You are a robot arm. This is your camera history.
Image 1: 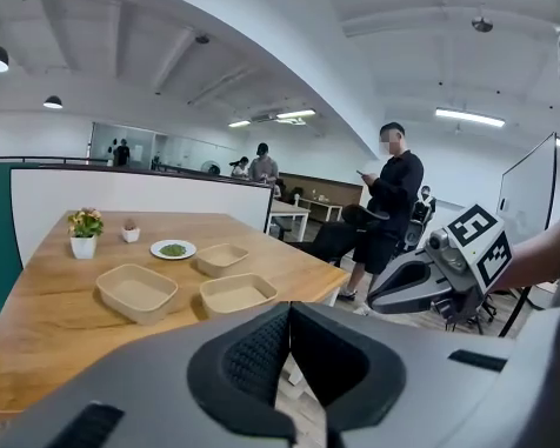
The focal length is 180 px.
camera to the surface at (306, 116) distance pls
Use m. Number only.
4.40
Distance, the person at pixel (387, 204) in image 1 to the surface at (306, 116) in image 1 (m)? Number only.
4.26
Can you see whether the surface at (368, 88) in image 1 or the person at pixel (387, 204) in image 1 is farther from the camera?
surface at (368, 88) in image 1
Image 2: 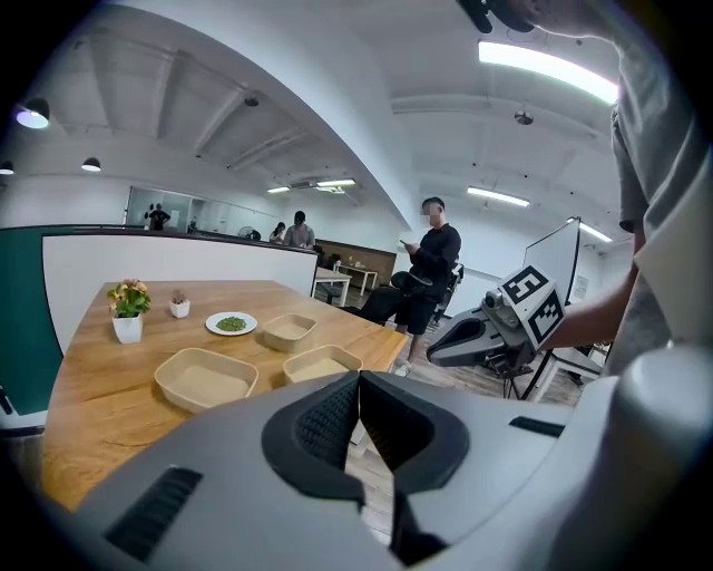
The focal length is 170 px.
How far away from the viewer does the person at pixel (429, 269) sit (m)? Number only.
1.33
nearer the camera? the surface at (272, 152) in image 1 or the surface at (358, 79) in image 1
surface at (358, 79) in image 1
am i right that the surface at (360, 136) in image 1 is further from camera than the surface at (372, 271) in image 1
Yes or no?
yes
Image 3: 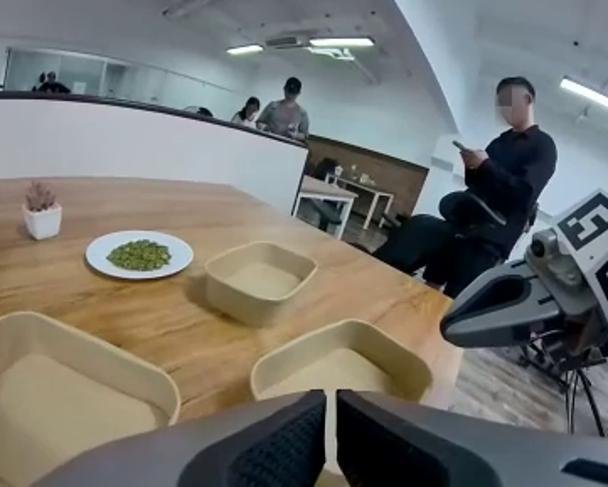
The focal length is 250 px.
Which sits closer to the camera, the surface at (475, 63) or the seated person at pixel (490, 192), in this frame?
seated person at pixel (490, 192)
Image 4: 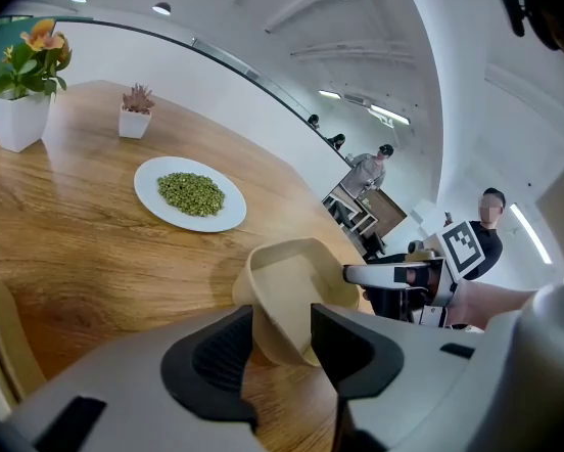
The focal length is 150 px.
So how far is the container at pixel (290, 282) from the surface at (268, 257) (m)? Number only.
0.04
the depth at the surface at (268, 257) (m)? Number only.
0.16
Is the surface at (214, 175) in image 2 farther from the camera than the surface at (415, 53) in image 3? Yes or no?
yes
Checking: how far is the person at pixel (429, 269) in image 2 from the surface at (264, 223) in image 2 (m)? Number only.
6.67
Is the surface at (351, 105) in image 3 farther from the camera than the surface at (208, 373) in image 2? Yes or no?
yes
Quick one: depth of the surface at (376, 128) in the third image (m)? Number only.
4.59
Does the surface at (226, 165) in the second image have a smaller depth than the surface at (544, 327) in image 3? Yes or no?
no
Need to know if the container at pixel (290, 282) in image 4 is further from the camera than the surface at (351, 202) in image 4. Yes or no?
no
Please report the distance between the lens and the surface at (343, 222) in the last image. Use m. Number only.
0.99
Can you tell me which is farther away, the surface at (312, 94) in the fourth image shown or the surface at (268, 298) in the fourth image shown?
surface at (312, 94) in the fourth image shown
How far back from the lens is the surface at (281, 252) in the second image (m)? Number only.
1.18
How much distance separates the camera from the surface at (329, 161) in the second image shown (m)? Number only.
3.84
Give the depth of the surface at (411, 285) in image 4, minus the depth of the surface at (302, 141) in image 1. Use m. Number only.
-5.19
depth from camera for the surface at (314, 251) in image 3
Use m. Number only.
0.59
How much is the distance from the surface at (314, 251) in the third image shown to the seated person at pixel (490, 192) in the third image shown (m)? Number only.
1.00
